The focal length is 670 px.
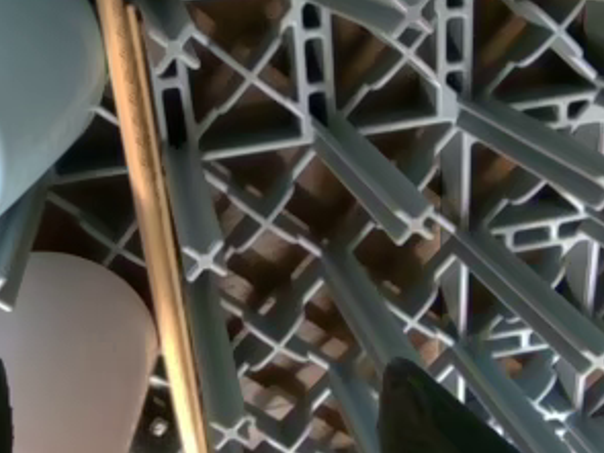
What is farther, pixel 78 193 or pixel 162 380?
pixel 162 380

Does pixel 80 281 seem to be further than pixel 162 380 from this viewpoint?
No

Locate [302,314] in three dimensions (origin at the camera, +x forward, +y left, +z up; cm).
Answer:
(26.9, 0.1, -3.4)

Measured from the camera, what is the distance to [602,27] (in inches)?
9.73

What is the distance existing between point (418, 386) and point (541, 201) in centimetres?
20.8

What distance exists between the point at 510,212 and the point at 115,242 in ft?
0.503

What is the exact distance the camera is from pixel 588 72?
0.252 metres

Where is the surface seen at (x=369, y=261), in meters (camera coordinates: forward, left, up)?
(0.278, -0.026, -0.014)

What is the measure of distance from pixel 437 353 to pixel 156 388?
11.8 centimetres

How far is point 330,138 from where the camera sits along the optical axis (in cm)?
22.5

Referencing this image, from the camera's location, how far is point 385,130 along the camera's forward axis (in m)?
0.242

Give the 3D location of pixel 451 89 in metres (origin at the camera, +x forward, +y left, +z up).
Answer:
(0.243, -0.052, 0.049)

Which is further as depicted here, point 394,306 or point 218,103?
point 394,306

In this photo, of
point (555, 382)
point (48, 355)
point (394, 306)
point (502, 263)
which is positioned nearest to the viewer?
point (48, 355)

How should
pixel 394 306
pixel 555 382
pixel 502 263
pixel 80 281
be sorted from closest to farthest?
1. pixel 80 281
2. pixel 502 263
3. pixel 394 306
4. pixel 555 382

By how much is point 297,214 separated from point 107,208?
0.243ft

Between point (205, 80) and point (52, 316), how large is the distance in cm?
9.3

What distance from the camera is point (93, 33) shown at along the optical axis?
176 millimetres

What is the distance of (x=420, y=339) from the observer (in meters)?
0.291

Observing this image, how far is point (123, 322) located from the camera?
21.7 centimetres

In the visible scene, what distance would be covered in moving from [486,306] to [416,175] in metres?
0.072

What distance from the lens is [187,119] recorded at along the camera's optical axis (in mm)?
222

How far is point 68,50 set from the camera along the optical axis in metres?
0.157
